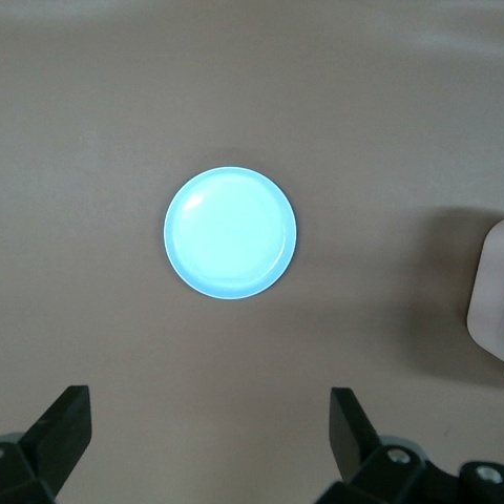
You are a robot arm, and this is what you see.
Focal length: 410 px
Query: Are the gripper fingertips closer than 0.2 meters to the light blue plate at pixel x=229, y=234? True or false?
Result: false
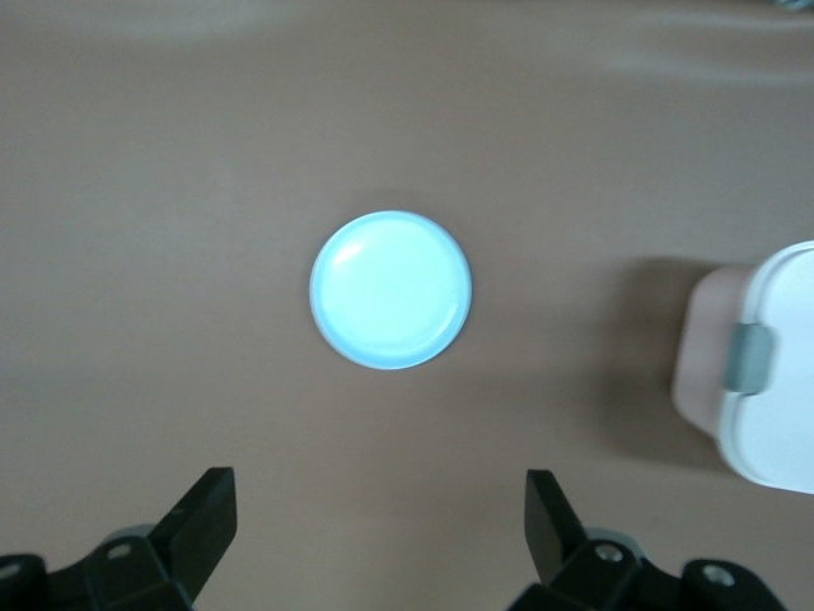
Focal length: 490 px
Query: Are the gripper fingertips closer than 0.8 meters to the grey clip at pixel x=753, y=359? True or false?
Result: true
